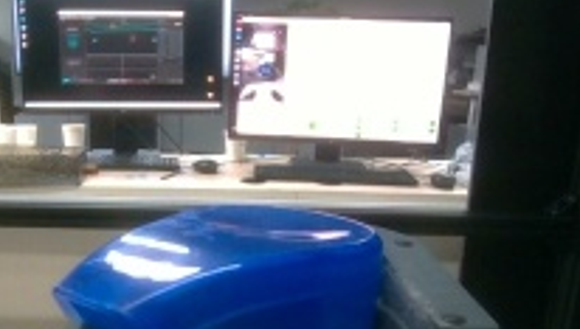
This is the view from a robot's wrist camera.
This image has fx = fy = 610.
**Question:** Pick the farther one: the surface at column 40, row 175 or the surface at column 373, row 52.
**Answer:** surface at column 373, row 52

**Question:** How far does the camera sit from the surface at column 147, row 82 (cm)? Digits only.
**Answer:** 182

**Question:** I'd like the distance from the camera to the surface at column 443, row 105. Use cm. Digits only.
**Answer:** 182

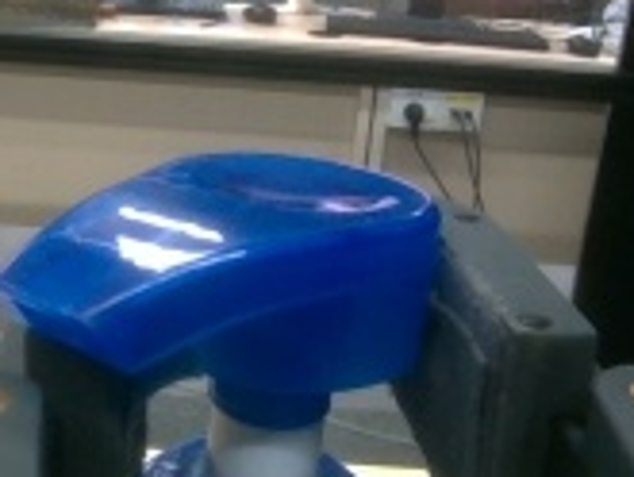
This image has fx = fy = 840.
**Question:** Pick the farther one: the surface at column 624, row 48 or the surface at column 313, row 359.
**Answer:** surface at column 624, row 48

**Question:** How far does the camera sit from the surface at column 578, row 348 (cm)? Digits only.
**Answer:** 8

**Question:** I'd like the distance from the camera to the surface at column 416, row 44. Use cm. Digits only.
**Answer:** 160

